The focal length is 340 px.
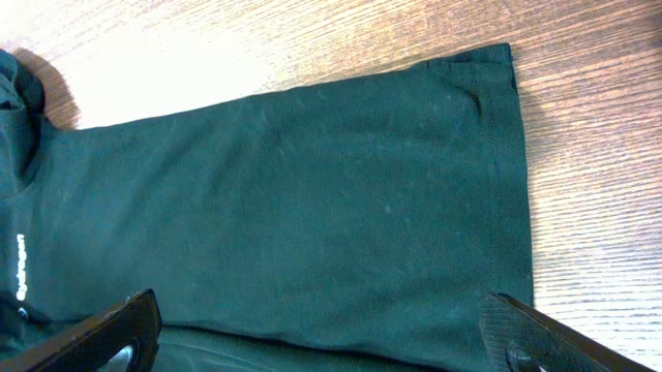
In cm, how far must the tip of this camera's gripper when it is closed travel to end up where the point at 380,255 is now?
11.5

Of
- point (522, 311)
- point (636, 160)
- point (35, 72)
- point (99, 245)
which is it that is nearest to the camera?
point (522, 311)

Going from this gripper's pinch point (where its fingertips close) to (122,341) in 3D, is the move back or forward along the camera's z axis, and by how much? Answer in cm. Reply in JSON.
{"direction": "back", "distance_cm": 1.8}

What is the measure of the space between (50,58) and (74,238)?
17.1cm

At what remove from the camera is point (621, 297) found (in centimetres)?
16.4

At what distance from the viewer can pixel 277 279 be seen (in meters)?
0.229

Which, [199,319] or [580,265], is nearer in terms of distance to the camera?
[580,265]

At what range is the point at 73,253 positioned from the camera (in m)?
0.301

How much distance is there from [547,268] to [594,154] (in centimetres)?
6.3

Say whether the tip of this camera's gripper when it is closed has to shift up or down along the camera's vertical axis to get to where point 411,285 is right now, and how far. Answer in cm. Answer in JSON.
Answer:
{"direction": "down", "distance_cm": 2.5}

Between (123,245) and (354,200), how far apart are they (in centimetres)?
20.4

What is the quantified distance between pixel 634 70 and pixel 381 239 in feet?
0.502

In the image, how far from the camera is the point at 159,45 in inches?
10.49

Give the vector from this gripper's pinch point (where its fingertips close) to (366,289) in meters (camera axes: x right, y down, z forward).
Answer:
(0.024, 0.030, 0.113)

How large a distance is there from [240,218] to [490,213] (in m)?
0.162

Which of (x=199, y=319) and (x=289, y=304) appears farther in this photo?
(x=199, y=319)

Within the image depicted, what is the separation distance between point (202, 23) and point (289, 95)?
0.317 feet

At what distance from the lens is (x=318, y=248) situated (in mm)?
219

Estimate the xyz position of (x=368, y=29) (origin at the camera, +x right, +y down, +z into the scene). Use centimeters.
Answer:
(2.5, -9.7, 20.8)

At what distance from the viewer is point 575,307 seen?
170 millimetres

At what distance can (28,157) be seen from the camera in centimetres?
31.1

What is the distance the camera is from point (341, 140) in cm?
21.3

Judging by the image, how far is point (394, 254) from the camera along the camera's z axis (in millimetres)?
202

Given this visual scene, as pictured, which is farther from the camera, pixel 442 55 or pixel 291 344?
pixel 291 344

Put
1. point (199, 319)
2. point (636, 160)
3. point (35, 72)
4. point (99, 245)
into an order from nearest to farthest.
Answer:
point (636, 160), point (199, 319), point (99, 245), point (35, 72)

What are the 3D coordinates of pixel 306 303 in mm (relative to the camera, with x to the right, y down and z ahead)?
(-14, 78, 222)

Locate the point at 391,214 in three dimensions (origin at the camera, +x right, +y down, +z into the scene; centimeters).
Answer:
(3.8, 1.8, 20.3)
